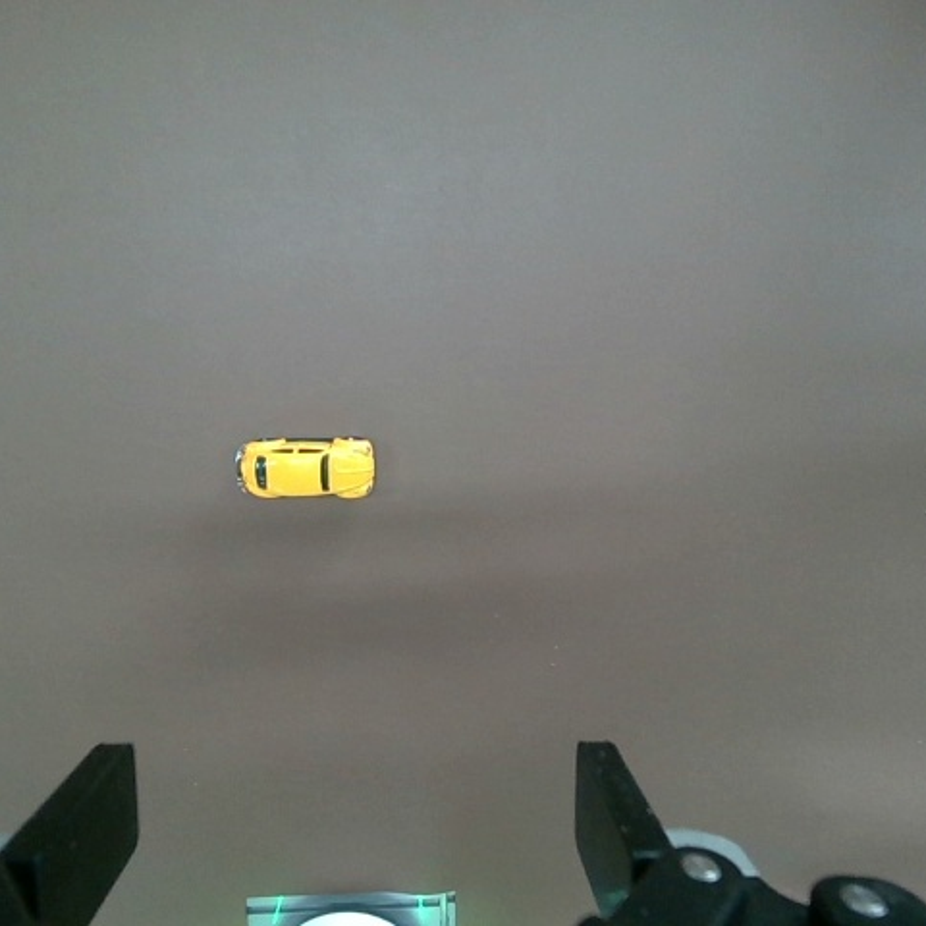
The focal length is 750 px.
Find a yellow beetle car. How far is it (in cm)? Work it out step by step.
Position in the image: (276, 467)
Opposite edges: (236, 468), (373, 468)
Size in pixels = 373 - 236 = 137 px
Actual size ≈ 10.8 cm
Distance from the camera = focal length · actual size / size in pixels = 750 · 10.8 / 137 = 59.1 cm
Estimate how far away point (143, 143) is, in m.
0.56
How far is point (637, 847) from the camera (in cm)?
11.4
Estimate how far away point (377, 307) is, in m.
0.59
